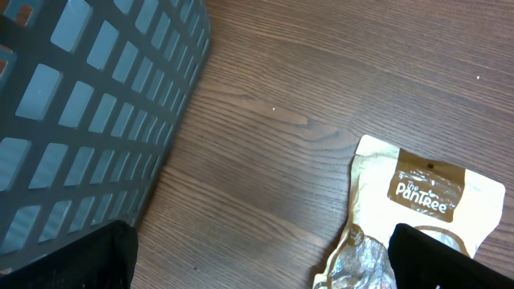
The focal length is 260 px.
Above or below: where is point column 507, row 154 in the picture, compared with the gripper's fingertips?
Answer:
Above
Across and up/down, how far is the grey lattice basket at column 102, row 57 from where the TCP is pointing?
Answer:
Left: 0.089 m, up: 0.052 m
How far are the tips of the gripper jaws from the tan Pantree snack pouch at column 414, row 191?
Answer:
0.245 m
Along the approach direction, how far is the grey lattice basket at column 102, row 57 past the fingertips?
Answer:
0.086 m
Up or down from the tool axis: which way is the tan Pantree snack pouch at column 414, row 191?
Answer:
Down
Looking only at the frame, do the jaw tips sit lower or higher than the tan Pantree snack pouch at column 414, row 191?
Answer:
Lower
